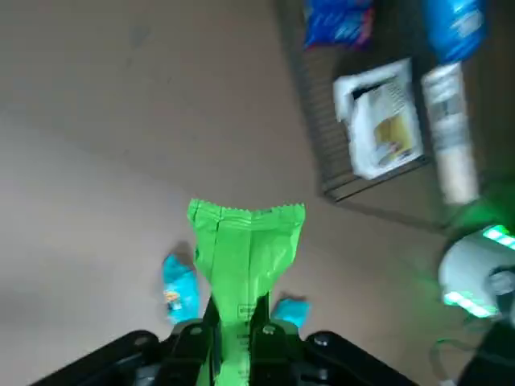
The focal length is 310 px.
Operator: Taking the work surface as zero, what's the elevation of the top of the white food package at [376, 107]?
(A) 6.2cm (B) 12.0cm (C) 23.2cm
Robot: (A) 6.2cm
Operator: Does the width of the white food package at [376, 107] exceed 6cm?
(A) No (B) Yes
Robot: (B) Yes
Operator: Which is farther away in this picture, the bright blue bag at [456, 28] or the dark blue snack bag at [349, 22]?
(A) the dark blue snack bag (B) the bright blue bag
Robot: (A) the dark blue snack bag
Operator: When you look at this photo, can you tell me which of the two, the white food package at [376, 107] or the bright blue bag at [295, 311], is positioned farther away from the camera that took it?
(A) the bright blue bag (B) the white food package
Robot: (A) the bright blue bag
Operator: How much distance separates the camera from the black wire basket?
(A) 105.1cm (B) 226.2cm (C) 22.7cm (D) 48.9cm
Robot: (D) 48.9cm
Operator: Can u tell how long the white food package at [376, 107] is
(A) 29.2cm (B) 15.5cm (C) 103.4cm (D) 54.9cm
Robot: (B) 15.5cm
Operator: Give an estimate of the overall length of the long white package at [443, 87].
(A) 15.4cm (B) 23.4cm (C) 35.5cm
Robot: (A) 15.4cm
